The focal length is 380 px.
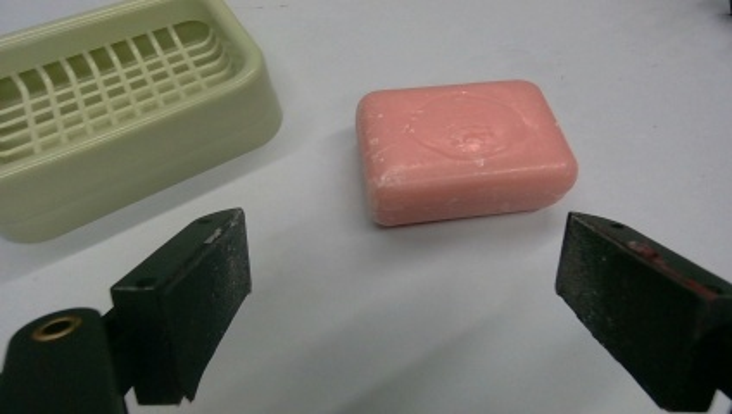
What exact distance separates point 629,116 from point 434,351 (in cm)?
15.2

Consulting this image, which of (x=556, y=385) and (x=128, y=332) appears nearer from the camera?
(x=128, y=332)

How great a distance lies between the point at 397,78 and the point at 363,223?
0.09m

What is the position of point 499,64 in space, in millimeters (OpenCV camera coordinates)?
(72, -77, 202)

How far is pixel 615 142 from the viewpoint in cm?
17.4

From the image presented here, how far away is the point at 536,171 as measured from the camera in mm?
131

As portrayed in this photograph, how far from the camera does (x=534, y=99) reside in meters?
0.15

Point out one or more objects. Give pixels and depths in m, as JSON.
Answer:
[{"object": "pale green soap dish", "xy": [111, 111], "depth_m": 0.158}]

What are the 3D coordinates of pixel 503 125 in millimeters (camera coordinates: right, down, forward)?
(51, -31, 139)

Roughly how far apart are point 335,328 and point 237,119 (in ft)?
0.30

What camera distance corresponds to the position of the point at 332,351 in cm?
12.5

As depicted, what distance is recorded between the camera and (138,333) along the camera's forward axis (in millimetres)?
61

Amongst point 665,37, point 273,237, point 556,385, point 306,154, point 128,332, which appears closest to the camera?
point 128,332

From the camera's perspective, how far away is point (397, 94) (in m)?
0.15

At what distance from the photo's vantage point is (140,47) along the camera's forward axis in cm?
18.2

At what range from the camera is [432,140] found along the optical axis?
0.14 metres

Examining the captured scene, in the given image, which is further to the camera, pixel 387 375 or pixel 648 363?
pixel 387 375

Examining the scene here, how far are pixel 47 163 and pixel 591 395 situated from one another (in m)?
0.20
